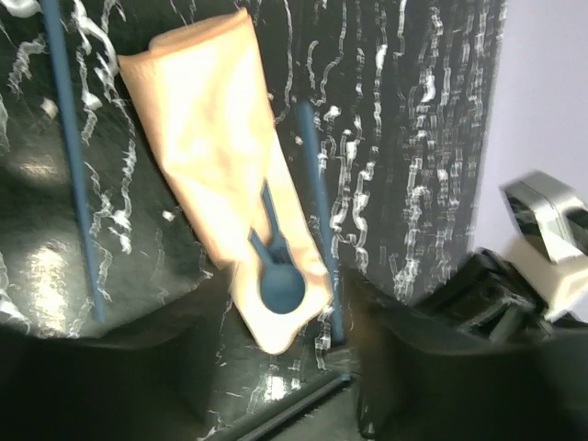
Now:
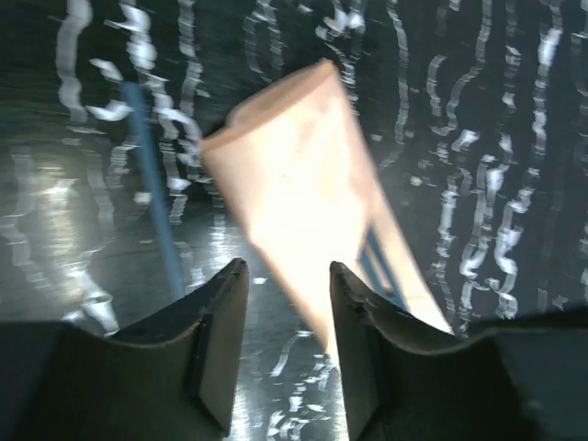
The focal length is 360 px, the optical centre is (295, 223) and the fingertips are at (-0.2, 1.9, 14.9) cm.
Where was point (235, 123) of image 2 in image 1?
[157, 48]
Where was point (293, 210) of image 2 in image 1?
[207, 141]
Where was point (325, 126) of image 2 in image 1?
[241, 65]
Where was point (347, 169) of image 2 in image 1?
[255, 111]
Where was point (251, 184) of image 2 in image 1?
[170, 107]
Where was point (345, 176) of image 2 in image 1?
[253, 118]
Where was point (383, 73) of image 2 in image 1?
[276, 43]
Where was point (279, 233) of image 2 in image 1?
[193, 162]
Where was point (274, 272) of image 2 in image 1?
[183, 205]
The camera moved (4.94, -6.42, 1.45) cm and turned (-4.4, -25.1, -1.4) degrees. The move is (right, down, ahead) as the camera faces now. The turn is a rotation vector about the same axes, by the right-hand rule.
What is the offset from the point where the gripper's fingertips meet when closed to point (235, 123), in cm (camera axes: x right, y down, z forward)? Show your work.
Match in image 1: (157, 48)
Lens distortion: small
With the camera's turn undone = (157, 48) rotated by (4.4, 25.1, 1.4) degrees = (323, 23)
Shift in y = 23 - 123 = -100 px
Pixels from centre = 23 - 223 = -200 px
Depth = (focal length × move down - pixels from centre × move ahead) / shift = (360 × (-6.42) - (-200) × 1.45) / (-100) = (-2311.2 - (-290)) / (-100) = -2021.2 / (-100) = 20.2 cm
Right of the camera = (x - centre x) × depth / focal length = (235 - 295) × 20.2 / 360 = -3.4 cm
Down from the camera = (y - centre y) × depth / focal length = (123 - 223) × 20.2 / 360 = -5.6 cm
From the fingertips = (right, down, depth) - fingertips = (-3.4, -5.6, 20.2) - (-0.2, 1.9, 14.9) = (-3.2, -7.5, 5.3) cm
Would closing now pinch that exact spot? no
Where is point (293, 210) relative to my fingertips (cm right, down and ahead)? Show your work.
Match in image 1: (207, 141)
Lens distortion: small
With the camera's turn undone = (207, 141) rotated by (4.4, 25.1, 1.4) degrees = (370, 112)
Shift in y = 112 - 210 = -98 px
Pixels from centre = 112 - 223 = -111 px
Depth = (focal length × move down - pixels from centre × move ahead) / shift = (360 × (-6.42) - (-111) × 1.45) / (-98) = (-2311.2 - (-160.95)) / (-98) = -2150.25 / (-98) = 21.9 cm
Right of the camera = (x - centre x) × depth / focal length = (293 - 295) × 21.9 / 360 = -0.1 cm
Down from the camera = (y - centre y) × depth / focal length = (210 - 223) × 21.9 / 360 = -0.8 cm
From the fingertips = (right, down, depth) - fingertips = (-0.1, -0.8, 21.9) - (-0.2, 1.9, 14.9) = (0.1, -2.7, 7.0) cm
Would closing now pinch that exact spot? no
